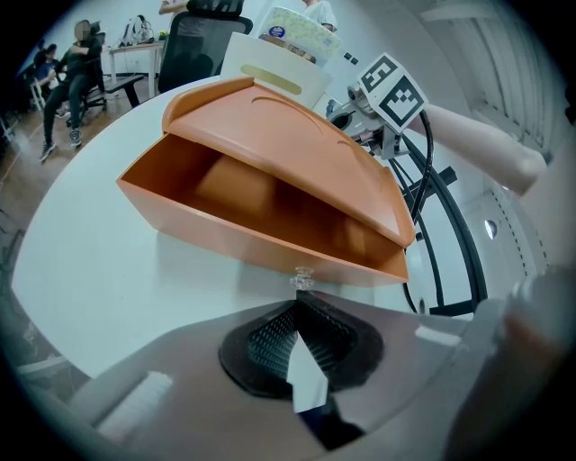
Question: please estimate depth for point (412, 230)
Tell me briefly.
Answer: The depth is 13.5 centimeters.

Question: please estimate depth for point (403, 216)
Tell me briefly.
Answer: About 14.8 centimeters.

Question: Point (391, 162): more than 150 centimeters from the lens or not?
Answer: no

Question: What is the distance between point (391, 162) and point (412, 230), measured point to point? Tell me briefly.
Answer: 112.5 centimeters

